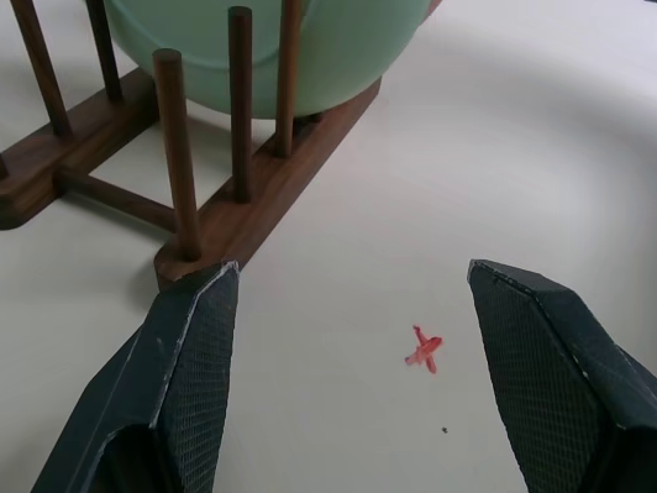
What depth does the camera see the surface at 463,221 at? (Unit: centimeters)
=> 24.4cm
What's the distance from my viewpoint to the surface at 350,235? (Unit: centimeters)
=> 23.0cm
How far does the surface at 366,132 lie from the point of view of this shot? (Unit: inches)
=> 11.5in
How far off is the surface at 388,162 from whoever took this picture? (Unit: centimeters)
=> 27.3cm
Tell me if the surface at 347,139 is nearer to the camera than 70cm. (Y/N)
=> Y
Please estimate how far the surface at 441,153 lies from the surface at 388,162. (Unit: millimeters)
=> 34mm
